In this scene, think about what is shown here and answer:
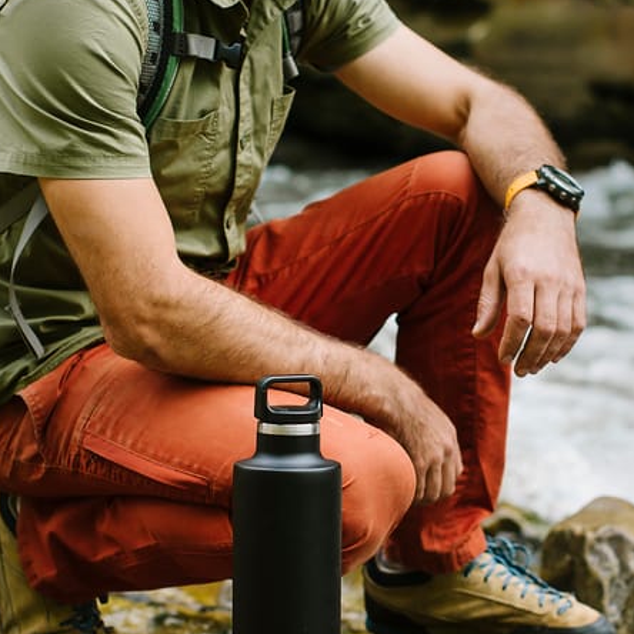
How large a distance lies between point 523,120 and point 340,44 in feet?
1.49

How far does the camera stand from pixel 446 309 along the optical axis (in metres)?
3.22

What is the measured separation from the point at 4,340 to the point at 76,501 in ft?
1.14

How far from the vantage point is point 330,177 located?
11763mm

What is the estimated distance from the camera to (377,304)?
3.30 meters

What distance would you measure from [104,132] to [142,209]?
0.15 meters

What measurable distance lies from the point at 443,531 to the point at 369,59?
3.61 ft

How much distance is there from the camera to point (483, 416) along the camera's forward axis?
3.19m

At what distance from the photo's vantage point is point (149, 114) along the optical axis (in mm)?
2848

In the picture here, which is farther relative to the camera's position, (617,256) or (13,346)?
(617,256)

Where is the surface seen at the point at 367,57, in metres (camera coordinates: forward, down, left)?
(3.49, -0.60, -0.12)

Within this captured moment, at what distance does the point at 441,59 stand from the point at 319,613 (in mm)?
1571

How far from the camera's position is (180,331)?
267 cm

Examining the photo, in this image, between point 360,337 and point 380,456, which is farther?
point 360,337

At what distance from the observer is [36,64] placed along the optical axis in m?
2.61

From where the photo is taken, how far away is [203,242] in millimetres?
3102

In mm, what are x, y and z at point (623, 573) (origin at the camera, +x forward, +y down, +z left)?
(3606, 609, -727)

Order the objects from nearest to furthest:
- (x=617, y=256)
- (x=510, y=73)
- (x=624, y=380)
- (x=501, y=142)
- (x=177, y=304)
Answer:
(x=177, y=304)
(x=501, y=142)
(x=624, y=380)
(x=617, y=256)
(x=510, y=73)

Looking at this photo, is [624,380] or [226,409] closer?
[226,409]

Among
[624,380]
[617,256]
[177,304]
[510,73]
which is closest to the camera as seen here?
[177,304]

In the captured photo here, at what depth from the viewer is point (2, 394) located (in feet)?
9.55

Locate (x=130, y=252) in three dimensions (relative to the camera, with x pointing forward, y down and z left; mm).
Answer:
(2615, -114, 325)

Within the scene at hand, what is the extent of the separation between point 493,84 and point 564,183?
464 mm
